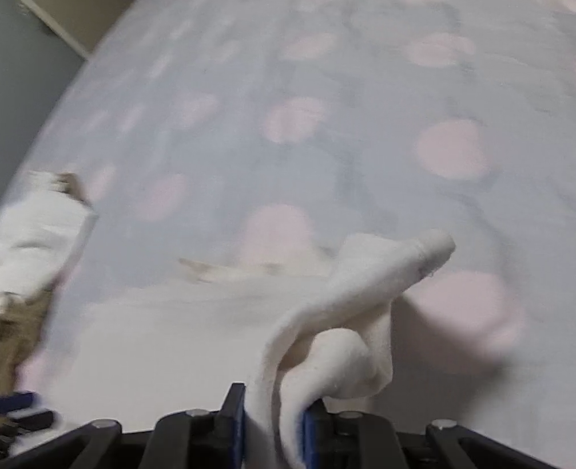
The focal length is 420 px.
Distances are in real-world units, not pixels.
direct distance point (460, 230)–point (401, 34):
0.26 m
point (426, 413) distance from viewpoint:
0.20 m
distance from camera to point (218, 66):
0.56 m
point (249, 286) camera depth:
0.30 m
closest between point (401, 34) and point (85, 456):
Point (85, 456)
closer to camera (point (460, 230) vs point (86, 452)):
Point (86, 452)
